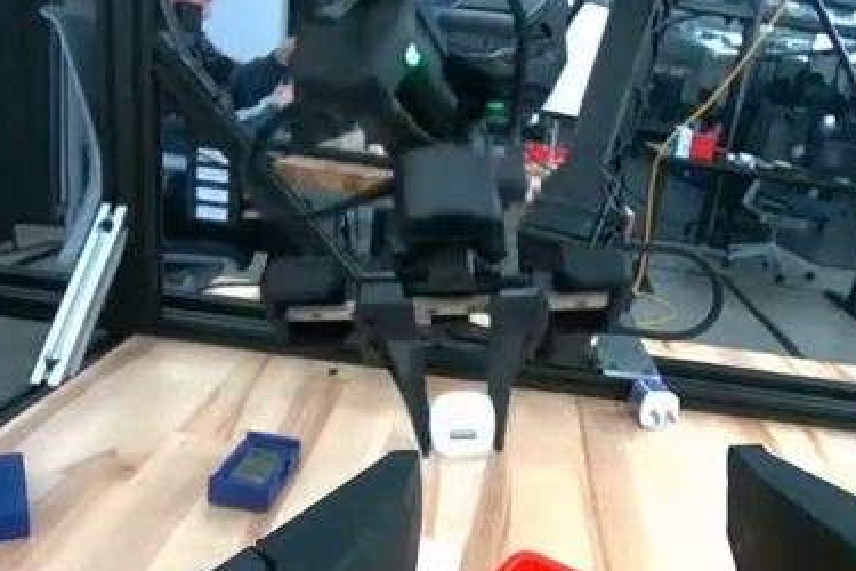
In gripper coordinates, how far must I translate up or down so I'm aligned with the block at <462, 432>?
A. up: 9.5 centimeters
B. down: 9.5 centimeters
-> B
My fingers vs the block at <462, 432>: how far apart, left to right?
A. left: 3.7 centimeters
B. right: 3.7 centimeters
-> A
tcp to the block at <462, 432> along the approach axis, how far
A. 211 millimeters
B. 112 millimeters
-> A
